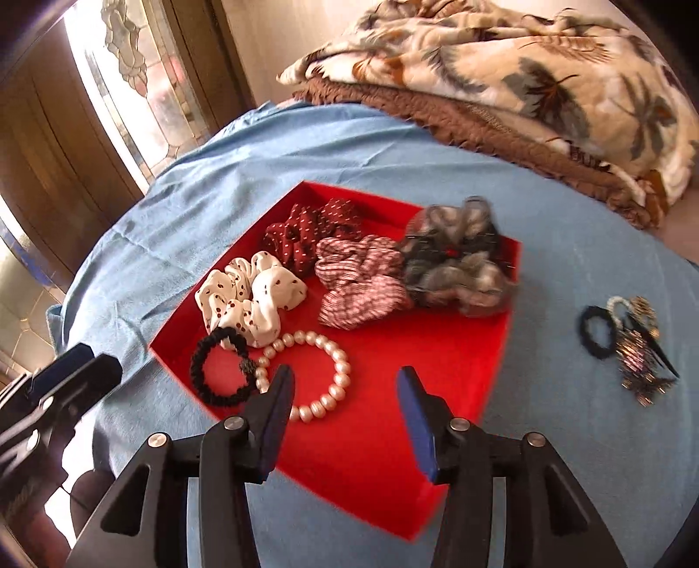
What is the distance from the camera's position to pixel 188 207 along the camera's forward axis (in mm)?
358

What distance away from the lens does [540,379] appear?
0.161 meters

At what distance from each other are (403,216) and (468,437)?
0.217 m

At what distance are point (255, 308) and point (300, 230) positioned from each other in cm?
8.1

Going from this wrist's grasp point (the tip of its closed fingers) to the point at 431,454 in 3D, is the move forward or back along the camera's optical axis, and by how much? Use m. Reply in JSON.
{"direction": "back", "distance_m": 0.063}

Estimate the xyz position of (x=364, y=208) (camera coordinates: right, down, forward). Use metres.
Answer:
(0.020, -0.095, 0.261)

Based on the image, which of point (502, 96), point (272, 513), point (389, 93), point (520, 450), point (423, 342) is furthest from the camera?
point (389, 93)

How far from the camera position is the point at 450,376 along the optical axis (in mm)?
173

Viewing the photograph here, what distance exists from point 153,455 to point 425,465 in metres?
0.082

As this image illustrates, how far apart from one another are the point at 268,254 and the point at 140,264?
0.230 meters

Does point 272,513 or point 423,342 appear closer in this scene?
point 272,513

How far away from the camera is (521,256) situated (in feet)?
0.740

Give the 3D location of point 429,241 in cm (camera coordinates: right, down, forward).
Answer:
(6.3, -4.4, 18.9)

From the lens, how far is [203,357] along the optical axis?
166 millimetres

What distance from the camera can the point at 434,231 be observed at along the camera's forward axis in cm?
19.1

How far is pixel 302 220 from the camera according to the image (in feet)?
0.738

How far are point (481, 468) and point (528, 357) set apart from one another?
0.528ft

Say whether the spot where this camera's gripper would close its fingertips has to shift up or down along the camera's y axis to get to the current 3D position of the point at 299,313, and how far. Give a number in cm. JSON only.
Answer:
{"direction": "up", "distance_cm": 2.6}

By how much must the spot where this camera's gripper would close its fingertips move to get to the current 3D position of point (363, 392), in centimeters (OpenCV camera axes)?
(1.1, 2.6, 4.7)

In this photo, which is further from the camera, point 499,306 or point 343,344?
point 343,344

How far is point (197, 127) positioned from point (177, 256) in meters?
0.836

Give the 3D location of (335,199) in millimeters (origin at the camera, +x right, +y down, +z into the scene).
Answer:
(-9, -100, 250)

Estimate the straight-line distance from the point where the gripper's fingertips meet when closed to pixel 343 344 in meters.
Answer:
0.069

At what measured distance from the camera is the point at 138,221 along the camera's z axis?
1.231 ft

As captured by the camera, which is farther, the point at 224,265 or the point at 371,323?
the point at 224,265

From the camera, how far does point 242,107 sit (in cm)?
84.4

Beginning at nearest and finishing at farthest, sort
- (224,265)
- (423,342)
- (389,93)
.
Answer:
(423,342) < (224,265) < (389,93)
